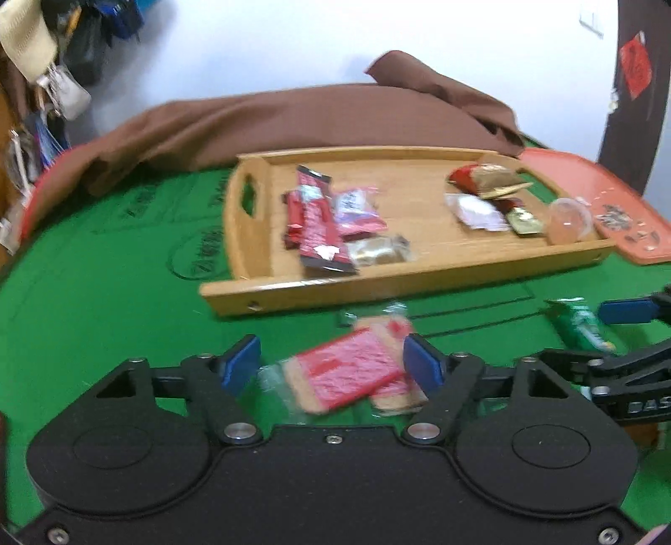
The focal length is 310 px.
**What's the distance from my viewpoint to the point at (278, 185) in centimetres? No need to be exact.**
About 34 centimeters

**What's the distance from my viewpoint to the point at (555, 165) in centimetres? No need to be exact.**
About 47 centimeters

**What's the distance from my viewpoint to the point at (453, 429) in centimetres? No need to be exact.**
About 6 centimeters

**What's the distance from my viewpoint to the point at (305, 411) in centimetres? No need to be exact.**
About 14 centimeters

